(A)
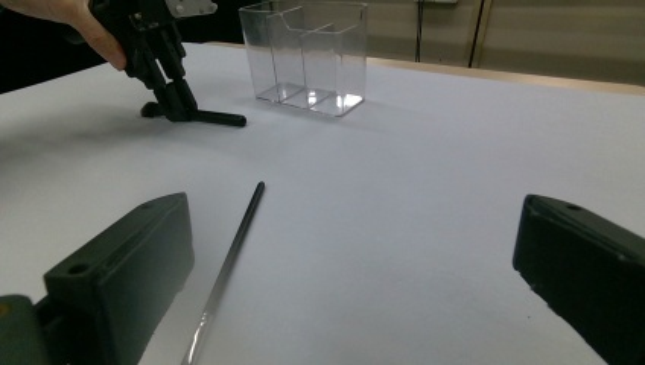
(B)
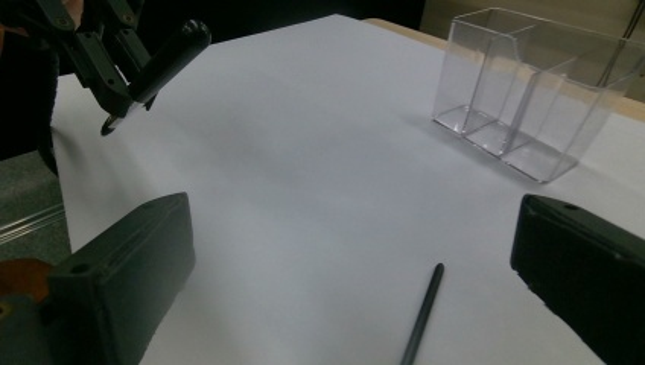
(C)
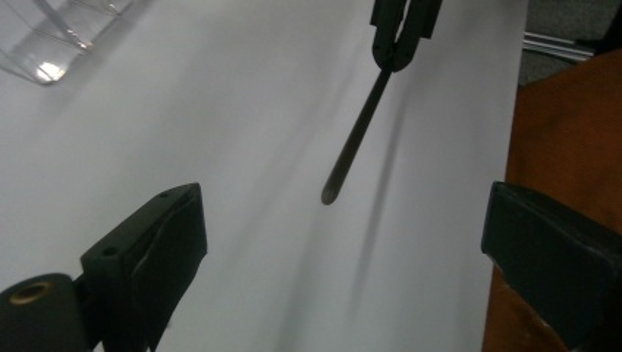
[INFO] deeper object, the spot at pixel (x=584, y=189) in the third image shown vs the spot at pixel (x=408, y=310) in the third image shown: the spot at pixel (x=584, y=189) in the third image shown
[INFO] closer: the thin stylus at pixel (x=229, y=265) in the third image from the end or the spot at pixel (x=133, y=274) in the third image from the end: the spot at pixel (x=133, y=274) in the third image from the end
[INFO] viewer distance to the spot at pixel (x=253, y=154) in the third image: 21.4 centimetres
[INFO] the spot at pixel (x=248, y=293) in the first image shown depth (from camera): 18.2 centimetres
